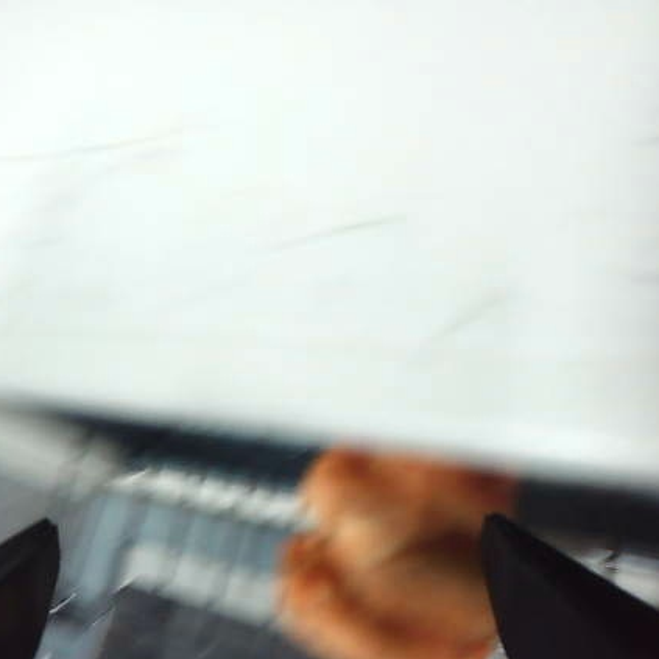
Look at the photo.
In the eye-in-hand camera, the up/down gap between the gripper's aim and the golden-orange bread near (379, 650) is 4.3 cm down.
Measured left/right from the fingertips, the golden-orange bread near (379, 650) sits 2.4 cm right.
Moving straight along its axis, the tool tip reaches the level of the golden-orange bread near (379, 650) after 2.0 cm.
